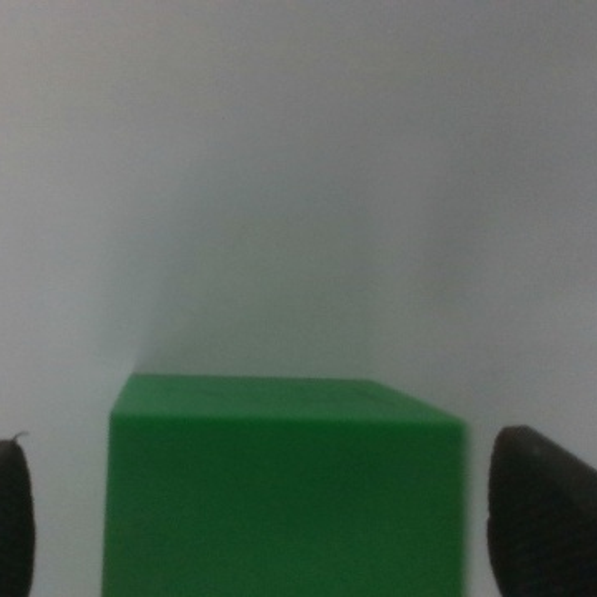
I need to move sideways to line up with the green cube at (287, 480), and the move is 0.003 m right.
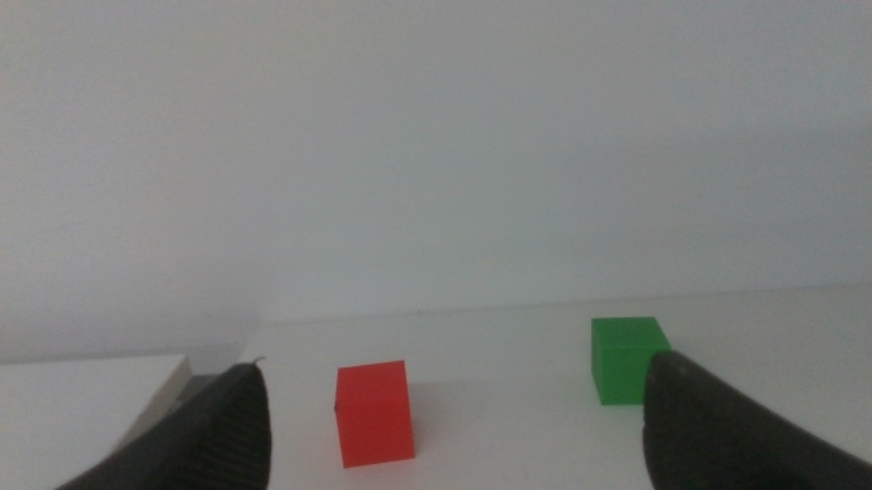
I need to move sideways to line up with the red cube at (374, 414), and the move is 0.047 m left.
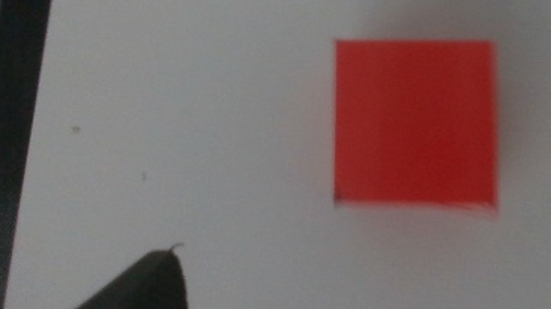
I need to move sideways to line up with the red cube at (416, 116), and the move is 0.009 m right.
